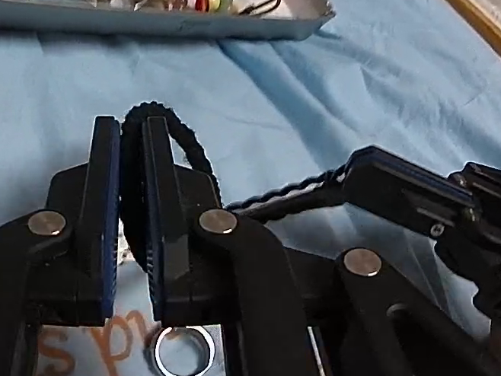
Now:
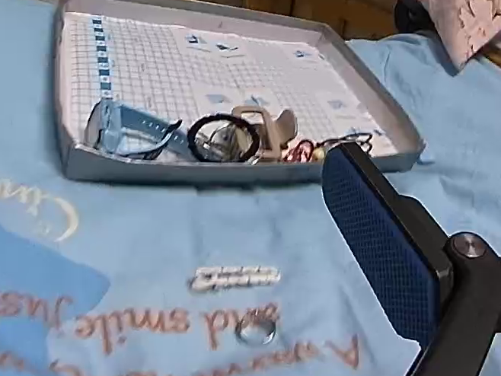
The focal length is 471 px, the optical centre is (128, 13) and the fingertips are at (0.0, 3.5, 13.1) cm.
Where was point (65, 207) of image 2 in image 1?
out of view
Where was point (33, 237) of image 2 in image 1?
out of view
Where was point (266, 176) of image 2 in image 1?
[149, 27]
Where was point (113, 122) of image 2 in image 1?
out of view
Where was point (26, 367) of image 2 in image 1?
out of view
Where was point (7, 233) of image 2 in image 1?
out of view
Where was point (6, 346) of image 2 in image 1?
out of view
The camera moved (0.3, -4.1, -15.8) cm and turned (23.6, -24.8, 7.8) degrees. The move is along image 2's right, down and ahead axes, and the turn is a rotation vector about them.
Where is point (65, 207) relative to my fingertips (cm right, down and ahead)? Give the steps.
In image 1: out of view, so can't triangulate
Depth ≈ 29.0 cm
Right of the camera ≈ -4.2 cm
Down from the camera ≈ 12.8 cm
From the fingertips = (right, down, depth) - fingertips = (-4.2, 12.8, 29.0) - (0.0, 3.5, 13.1) = (-4.2, 9.3, 15.9) cm
Between the fingers? no
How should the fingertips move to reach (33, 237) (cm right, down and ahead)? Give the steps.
In image 1: out of view, so can't triangulate
Depth ≈ 25.1 cm
Right of the camera ≈ -5.6 cm
Down from the camera ≈ 13.3 cm
From the fingertips = (right, down, depth) - fingertips = (-5.6, 13.3, 25.1) - (0.0, 3.5, 13.1) = (-5.6, 9.8, 12.0) cm
Between the fingers? no
